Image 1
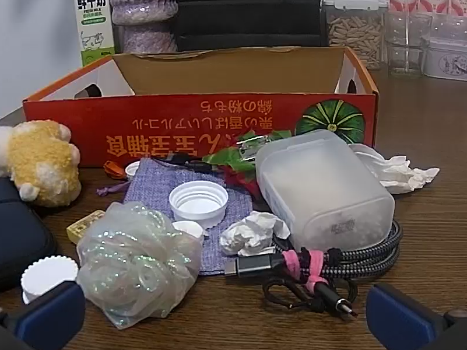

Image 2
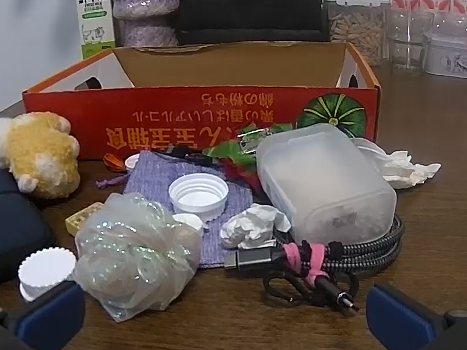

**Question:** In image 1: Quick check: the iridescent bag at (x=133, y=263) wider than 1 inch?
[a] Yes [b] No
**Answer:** a

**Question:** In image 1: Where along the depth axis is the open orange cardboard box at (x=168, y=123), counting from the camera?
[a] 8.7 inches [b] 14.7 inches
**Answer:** b

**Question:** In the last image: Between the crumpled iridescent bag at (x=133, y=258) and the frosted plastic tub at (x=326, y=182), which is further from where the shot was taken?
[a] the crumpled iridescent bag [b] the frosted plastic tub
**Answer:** b

